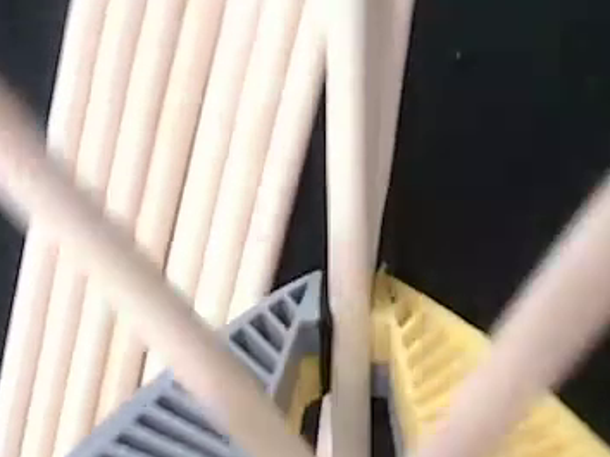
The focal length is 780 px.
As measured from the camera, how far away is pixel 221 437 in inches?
3.99

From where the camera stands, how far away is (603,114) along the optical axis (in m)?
0.124

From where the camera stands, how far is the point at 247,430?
0.101m

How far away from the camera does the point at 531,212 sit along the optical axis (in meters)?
0.133

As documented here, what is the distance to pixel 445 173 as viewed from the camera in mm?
134

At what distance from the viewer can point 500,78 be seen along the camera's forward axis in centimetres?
12.6

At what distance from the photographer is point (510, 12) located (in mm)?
122

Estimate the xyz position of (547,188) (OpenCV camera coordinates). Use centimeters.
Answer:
(4.1, -0.7, 13.1)

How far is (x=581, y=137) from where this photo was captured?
126mm

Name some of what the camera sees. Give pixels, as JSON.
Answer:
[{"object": "held chopstick", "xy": [350, 118]}]
